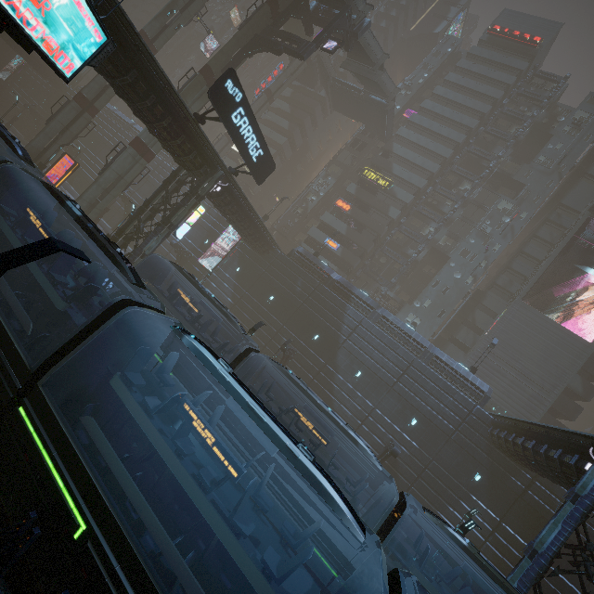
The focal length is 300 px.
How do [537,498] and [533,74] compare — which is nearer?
[537,498]

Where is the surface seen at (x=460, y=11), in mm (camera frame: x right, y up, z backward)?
(31904, 55584, -57844)

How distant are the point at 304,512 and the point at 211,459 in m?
5.73

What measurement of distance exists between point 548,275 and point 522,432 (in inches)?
1921

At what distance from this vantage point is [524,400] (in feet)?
111

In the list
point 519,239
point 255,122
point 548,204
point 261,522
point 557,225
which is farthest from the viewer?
point 519,239

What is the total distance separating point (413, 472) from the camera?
25.2 meters

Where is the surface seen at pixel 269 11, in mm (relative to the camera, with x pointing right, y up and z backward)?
(-2529, 26366, -27438)

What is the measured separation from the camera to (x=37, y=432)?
658cm

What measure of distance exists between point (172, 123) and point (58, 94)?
57.3m

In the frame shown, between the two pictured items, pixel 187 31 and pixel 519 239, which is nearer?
pixel 519 239

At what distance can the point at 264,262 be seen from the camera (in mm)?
34094

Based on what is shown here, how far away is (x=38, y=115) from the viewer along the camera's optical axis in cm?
5012

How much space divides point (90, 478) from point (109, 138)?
55819 millimetres

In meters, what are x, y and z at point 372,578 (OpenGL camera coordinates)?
(1.43, -5.34, -5.63)

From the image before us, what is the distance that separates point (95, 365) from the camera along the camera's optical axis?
7785mm

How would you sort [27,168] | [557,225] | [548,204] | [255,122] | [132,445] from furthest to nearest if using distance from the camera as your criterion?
1. [548,204]
2. [557,225]
3. [27,168]
4. [255,122]
5. [132,445]

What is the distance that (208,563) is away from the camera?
6.74m

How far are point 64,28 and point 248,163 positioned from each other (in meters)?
14.7

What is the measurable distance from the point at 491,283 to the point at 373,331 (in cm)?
2458

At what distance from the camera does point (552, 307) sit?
172ft

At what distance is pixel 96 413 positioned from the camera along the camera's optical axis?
7.45m

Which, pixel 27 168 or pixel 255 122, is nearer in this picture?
pixel 255 122
